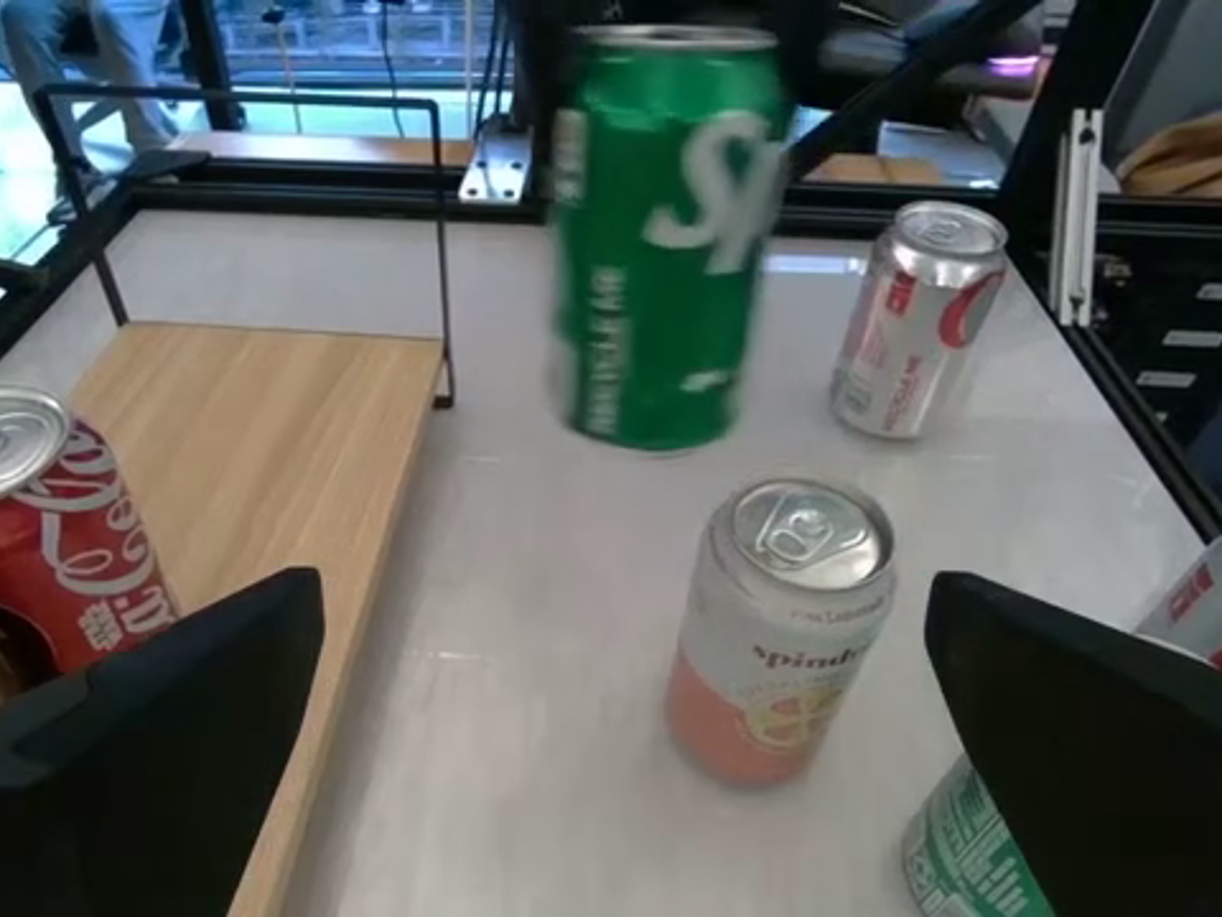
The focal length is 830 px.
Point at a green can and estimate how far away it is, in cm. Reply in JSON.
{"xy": [670, 131], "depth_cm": 20.9}
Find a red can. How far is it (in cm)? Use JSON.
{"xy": [8, 531], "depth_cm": 21.9}
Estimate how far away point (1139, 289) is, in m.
0.679
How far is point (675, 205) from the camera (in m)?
0.221
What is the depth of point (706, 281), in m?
0.236
